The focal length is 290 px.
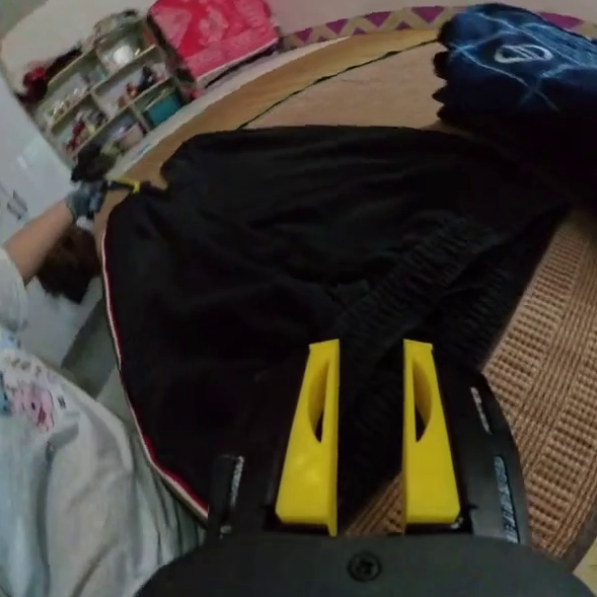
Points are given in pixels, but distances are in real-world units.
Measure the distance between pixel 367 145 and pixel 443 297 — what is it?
298 mm

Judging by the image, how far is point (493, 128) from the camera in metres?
0.279

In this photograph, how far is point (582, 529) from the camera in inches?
2.91

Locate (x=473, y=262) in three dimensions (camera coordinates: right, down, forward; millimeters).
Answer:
(142, -35, 208)

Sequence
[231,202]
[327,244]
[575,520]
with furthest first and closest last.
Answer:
[231,202] → [327,244] → [575,520]

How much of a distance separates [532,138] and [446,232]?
179mm

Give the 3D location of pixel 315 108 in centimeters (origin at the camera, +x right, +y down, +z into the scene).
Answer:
(1.6, -45.4, 62.4)

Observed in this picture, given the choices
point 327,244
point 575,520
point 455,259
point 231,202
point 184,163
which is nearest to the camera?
point 575,520

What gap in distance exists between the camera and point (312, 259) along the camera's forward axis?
0.286 metres

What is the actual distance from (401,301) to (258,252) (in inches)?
7.02

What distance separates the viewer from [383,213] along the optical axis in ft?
0.957

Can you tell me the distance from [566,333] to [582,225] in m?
0.137

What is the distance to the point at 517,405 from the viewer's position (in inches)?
5.61

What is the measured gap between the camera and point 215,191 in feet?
1.661

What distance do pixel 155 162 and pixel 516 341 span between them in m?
1.237

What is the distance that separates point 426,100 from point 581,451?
612 mm

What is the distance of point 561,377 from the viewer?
136 millimetres

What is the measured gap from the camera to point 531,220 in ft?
0.704

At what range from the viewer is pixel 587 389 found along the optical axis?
0.121m

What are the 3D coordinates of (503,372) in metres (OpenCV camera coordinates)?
(0.141, 0.049, 0.160)

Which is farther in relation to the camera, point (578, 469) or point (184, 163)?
point (184, 163)

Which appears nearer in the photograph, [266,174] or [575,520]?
[575,520]

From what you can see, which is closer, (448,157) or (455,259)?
(455,259)
